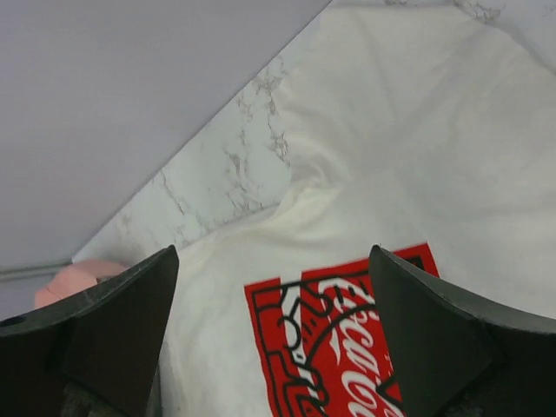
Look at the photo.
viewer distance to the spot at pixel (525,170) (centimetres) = 26.6
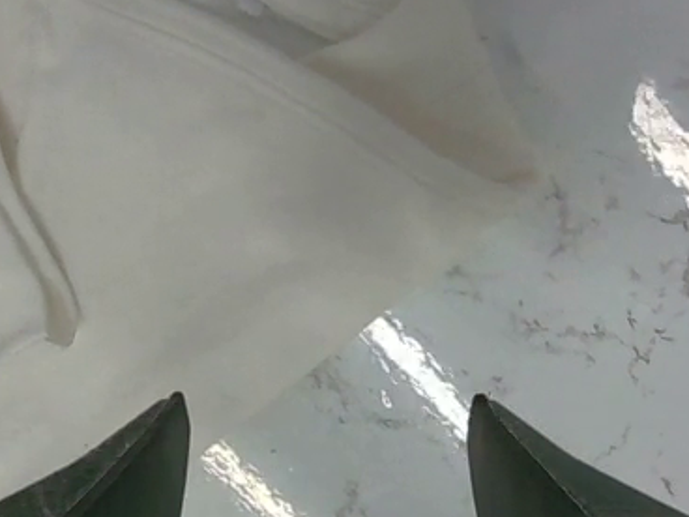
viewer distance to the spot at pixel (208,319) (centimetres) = 21.4
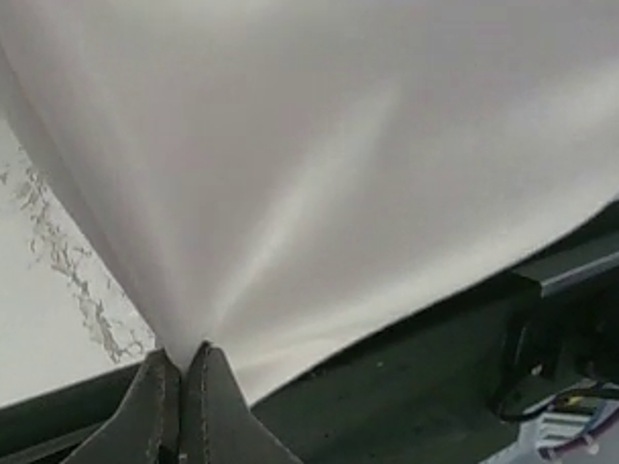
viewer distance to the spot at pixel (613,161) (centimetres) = 28.4
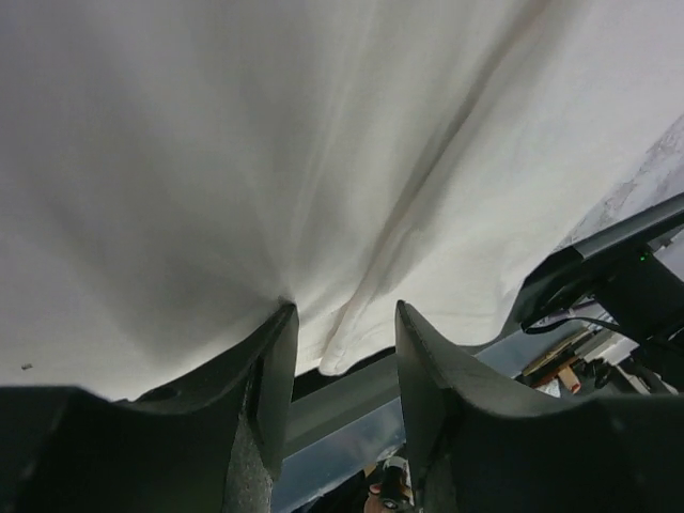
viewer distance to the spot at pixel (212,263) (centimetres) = 12.8
